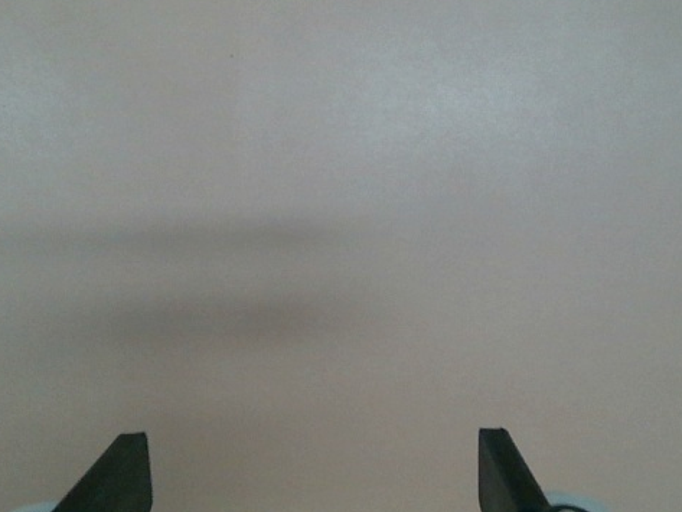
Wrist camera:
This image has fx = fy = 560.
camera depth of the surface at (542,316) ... 24 inches
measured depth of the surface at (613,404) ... 25 inches
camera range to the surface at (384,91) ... 23 inches
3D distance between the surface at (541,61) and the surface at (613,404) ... 16 inches
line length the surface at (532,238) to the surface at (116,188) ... 18 inches
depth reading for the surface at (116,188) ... 24 inches
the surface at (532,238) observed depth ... 24 inches
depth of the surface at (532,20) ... 22 inches
